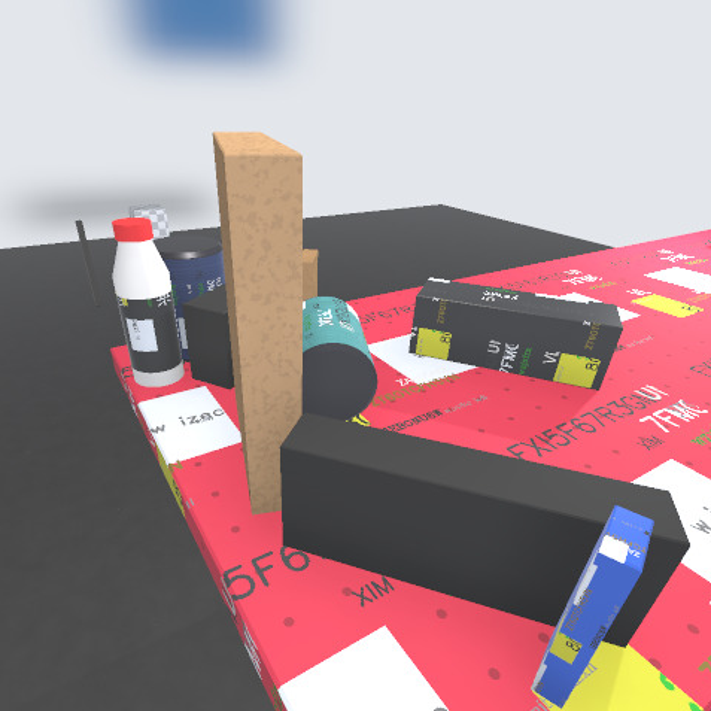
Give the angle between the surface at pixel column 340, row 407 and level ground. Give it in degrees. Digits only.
90
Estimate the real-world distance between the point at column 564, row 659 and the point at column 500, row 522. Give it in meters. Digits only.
0.060
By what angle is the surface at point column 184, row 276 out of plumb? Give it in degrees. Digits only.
0
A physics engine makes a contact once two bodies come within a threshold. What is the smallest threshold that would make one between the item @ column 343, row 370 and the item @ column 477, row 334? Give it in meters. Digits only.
0.064
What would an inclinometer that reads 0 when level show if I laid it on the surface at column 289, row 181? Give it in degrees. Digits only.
90
